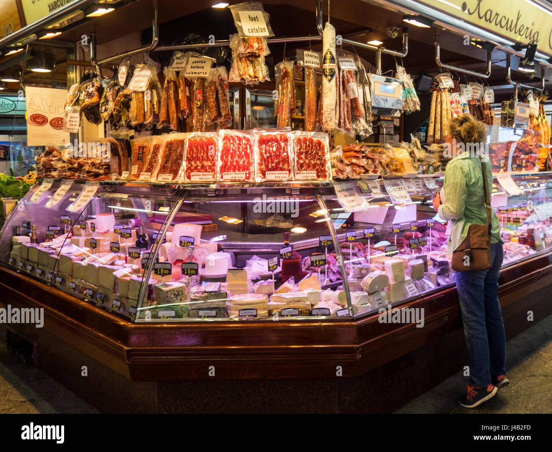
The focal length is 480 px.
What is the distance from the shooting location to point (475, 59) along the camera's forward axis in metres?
5.60

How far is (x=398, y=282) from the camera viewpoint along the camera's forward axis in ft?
10.7

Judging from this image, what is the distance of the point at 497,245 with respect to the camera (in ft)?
11.2

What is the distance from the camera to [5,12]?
4.27m

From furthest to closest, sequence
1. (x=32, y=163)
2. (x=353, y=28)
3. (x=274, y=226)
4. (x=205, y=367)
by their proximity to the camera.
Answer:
1. (x=32, y=163)
2. (x=353, y=28)
3. (x=274, y=226)
4. (x=205, y=367)

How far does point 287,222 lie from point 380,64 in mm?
1329

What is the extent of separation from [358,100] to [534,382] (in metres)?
2.60

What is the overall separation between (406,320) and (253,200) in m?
1.26

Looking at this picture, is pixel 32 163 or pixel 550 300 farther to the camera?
pixel 32 163

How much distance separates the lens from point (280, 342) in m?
2.76

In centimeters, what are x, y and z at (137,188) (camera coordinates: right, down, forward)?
(-95, -25, 327)

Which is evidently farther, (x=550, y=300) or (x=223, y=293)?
(x=550, y=300)

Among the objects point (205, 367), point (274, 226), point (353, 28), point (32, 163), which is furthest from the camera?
point (32, 163)

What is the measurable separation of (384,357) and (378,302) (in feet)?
1.11

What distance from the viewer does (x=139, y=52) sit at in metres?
3.38

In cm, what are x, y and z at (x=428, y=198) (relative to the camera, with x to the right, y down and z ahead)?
(123, -22, 387)

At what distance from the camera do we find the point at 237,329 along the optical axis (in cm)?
275

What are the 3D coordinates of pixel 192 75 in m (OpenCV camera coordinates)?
(-0.57, -1.02, 3.24)

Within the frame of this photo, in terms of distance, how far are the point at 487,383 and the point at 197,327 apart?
212 cm

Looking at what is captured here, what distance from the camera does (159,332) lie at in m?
2.73

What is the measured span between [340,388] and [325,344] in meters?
0.33

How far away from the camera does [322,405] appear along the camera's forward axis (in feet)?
9.43

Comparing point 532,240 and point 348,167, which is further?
point 532,240
